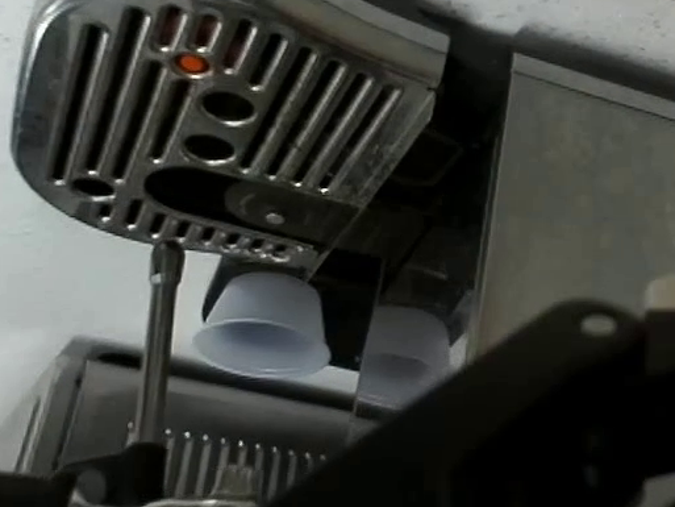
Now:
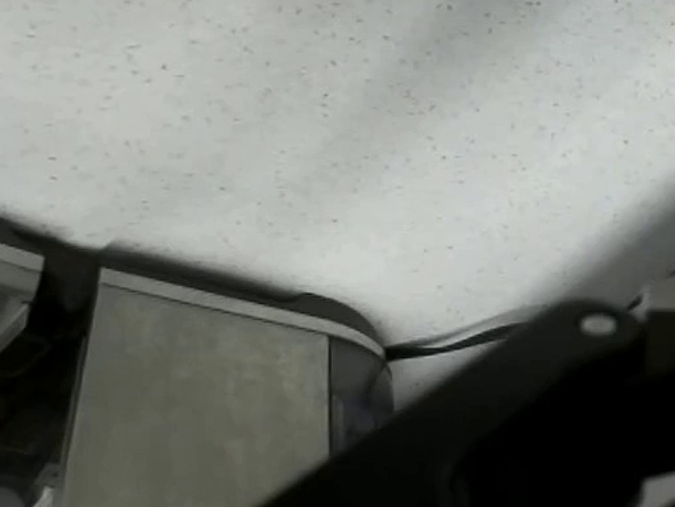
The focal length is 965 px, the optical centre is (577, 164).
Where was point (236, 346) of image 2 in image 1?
[672, 158]
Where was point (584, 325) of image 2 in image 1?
on the gripper
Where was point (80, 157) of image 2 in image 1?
out of view
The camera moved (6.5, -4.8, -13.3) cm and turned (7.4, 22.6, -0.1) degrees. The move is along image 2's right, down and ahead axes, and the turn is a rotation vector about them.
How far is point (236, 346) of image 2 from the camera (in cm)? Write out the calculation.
Same point in image 1: (672, 158)
Lens distortion: small
With the camera's turn undone = (672, 158) rotated by (-7.4, -22.6, 0.1) degrees = (281, 287)
Shift in y = 287 - 346 = -59 px
Pixels from centre = 287 - 164 = 123 px
Depth = (focal length * move down - pixels from centre * move ahead) / shift = (965 * (-4.8) - 123 * (-13.3)) / (-59) = (-4632 - (-1635.9)) / (-59) = -2996.1 / (-59) = 50.8 cm
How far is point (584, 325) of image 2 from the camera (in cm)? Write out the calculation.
Same point in image 1: it moves with the camera, so can't triangulate
Estimated depth ≈ 12.0 cm
